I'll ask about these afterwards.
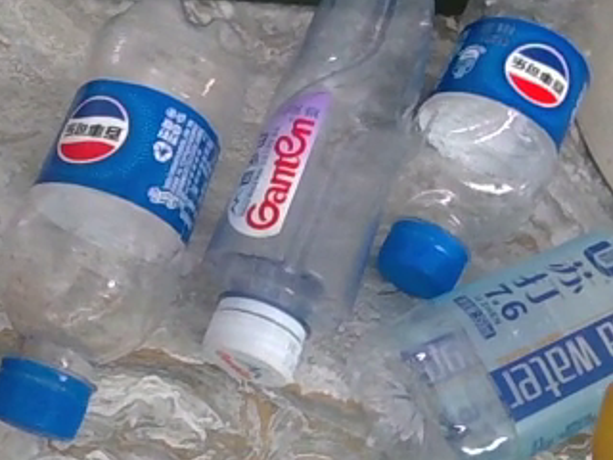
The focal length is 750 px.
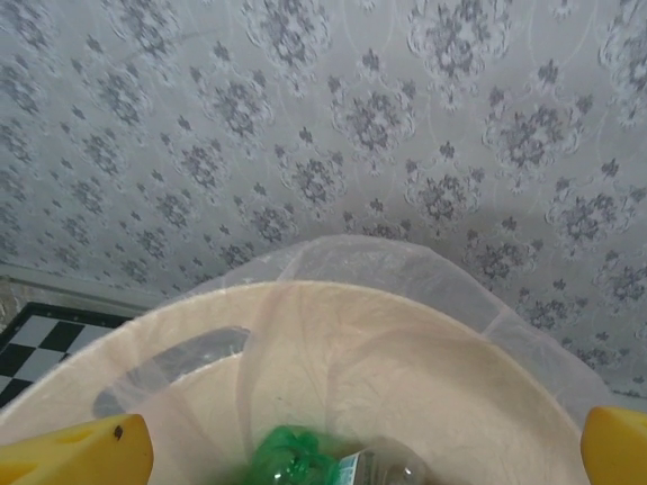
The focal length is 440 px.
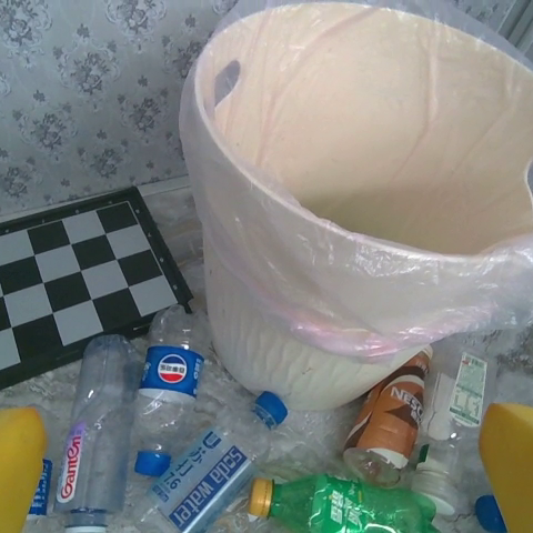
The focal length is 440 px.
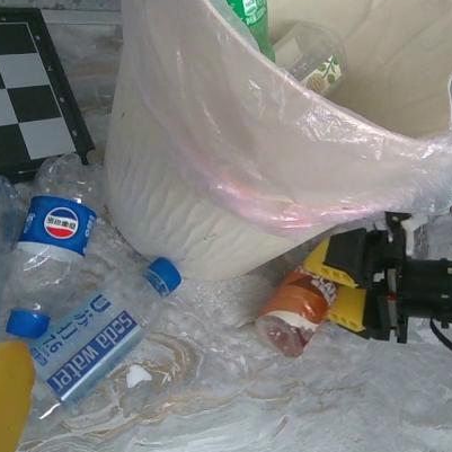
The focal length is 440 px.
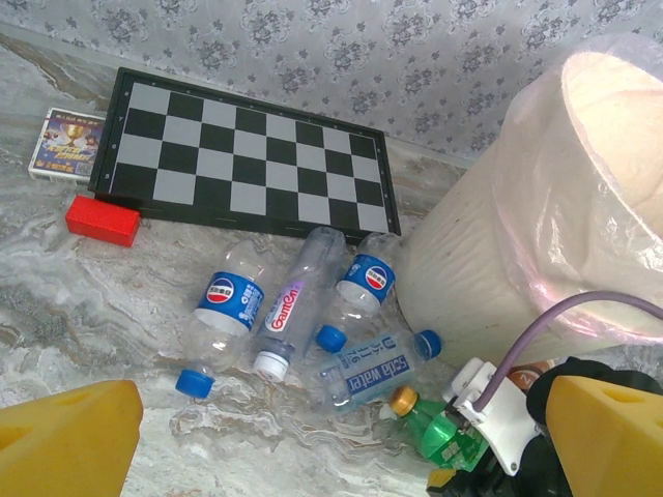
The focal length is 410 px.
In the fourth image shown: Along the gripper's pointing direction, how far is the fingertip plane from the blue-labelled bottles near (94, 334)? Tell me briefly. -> Approximately 19.2cm.
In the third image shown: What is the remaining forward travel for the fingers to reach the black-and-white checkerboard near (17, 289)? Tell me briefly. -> Roughly 32.6cm.
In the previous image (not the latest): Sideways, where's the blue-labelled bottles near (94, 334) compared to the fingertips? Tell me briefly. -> Something like 12.1cm left.
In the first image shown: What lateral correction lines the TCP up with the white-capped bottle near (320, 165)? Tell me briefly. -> 3.7cm right, roughly.
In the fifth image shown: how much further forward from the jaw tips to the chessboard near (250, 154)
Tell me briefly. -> Around 42.6cm forward.
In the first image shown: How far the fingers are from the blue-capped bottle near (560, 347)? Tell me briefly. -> Looks like 18.6cm.
